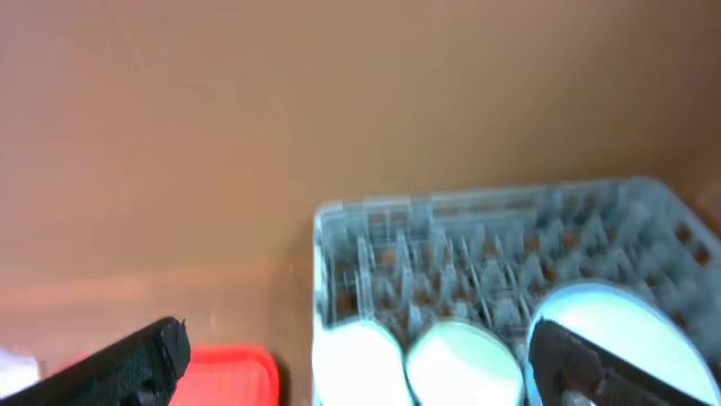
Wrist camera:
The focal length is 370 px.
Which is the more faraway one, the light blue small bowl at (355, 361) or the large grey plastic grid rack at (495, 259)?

the large grey plastic grid rack

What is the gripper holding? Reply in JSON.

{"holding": null}

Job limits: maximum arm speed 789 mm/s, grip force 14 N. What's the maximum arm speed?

789 mm/s

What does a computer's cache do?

It keeps frequently used data close at hand so it can be accessed faster.

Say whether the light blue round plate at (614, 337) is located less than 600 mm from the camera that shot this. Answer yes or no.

yes

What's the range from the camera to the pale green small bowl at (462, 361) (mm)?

roughly 343 mm

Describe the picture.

A blurry view from above a brown surface shows a grey rack with pale round dishes at its near side, a red object to the left, and two dark gripper fingers at the bottom.

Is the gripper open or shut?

Open

